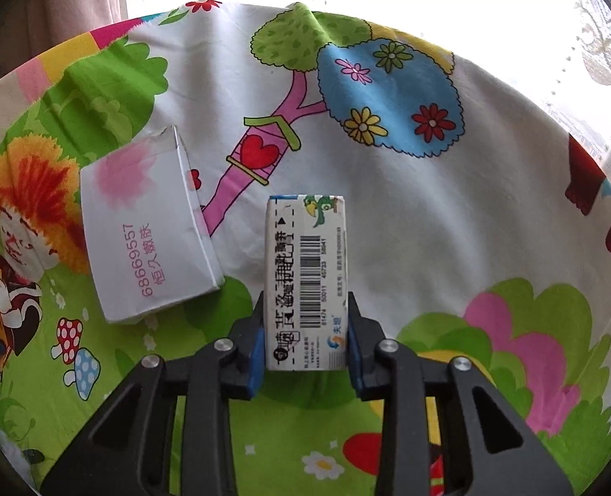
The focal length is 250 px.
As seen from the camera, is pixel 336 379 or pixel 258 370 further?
pixel 336 379

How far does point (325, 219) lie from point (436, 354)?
0.295 ft

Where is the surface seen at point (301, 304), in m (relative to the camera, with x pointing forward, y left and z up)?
(0.094, 0.001, -0.022)

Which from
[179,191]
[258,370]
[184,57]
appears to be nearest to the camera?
[258,370]

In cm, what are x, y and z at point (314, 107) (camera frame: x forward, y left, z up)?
(11.9, -0.5, 7.5)

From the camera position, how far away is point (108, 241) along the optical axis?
91 mm

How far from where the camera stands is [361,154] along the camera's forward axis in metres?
0.112

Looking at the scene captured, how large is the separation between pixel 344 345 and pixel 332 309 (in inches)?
0.61

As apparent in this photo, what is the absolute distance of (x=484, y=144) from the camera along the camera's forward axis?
0.094 m

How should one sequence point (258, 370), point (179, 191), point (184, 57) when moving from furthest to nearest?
point (184, 57) → point (179, 191) → point (258, 370)

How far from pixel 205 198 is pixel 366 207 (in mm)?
83

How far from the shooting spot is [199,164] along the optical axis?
0.414 ft

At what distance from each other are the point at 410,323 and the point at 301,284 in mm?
60

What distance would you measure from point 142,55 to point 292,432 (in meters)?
0.259

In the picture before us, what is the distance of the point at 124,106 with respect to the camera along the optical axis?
0.114 m

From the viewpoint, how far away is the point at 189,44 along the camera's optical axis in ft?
0.400

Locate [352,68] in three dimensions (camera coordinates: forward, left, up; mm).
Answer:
(113, -27, 101)

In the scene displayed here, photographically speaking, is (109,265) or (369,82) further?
(369,82)

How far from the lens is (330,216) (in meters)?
0.098

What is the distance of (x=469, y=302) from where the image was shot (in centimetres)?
10.5

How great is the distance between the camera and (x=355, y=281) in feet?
0.379

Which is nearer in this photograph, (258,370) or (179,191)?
(258,370)

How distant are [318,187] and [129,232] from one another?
93 mm
